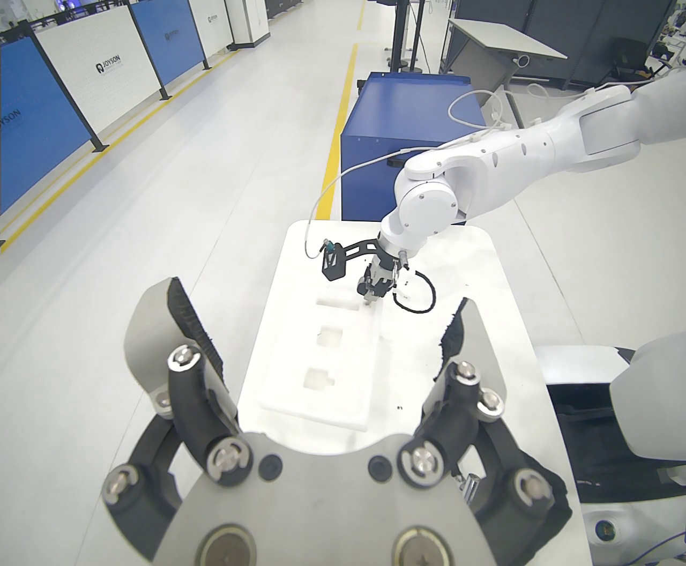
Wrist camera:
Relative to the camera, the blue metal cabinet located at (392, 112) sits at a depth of 0.783 metres.
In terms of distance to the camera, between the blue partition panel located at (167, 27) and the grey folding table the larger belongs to the blue partition panel.
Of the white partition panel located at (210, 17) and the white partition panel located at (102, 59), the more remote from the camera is the white partition panel located at (210, 17).
